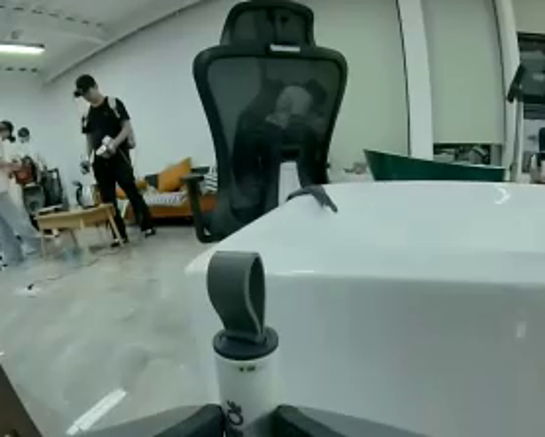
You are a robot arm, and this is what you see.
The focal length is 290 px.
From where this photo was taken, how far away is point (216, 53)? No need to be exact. about 80 cm
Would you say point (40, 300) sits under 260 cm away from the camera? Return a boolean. true
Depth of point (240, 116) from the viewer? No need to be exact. about 90 cm
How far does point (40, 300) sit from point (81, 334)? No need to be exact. about 70 cm
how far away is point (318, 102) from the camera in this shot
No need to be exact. about 94 cm
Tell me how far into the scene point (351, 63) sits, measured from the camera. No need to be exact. about 295 cm
